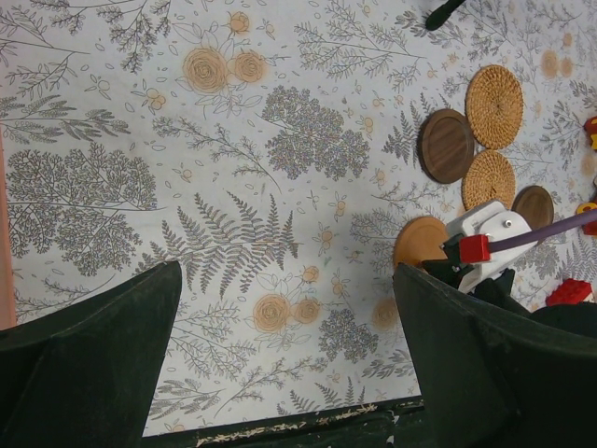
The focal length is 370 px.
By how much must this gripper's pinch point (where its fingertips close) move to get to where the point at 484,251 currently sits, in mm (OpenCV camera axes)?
(134, -1, 100)

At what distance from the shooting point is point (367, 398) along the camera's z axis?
43.5 cm

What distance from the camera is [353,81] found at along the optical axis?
1.268 feet

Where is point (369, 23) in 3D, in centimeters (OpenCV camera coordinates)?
(8.4, -21.8, 38.8)

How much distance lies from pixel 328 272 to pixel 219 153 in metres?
0.17

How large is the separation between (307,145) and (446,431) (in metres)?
0.30

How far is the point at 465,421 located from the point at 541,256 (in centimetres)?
57.2

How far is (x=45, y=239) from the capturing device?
284mm

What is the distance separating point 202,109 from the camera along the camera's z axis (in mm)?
325

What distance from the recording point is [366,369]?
0.43m

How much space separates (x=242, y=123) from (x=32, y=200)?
0.601 feet

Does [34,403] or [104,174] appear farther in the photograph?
[104,174]

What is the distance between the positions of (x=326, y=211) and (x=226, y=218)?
0.11m

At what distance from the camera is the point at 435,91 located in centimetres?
43.5

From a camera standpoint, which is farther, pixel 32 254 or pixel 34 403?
pixel 32 254

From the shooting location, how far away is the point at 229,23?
1.075 ft

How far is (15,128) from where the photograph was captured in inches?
10.64

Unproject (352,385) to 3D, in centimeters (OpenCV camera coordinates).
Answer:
(7.1, 18.3, 42.3)

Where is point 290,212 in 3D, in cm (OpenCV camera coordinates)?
(-0.1, -1.5, 37.0)

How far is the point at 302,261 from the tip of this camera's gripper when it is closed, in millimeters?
233

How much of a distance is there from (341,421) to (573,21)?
645 millimetres

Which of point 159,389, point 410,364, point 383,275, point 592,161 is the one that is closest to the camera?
point 159,389

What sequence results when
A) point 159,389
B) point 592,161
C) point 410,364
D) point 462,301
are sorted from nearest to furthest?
point 462,301 < point 159,389 < point 410,364 < point 592,161

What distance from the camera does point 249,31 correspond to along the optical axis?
336 millimetres

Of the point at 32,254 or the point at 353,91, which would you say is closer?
the point at 32,254

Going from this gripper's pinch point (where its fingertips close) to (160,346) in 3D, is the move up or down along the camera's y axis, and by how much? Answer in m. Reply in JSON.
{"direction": "down", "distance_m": 0.024}

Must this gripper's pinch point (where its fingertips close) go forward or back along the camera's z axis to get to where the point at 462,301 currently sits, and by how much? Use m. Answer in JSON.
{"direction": "back", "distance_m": 0.049}
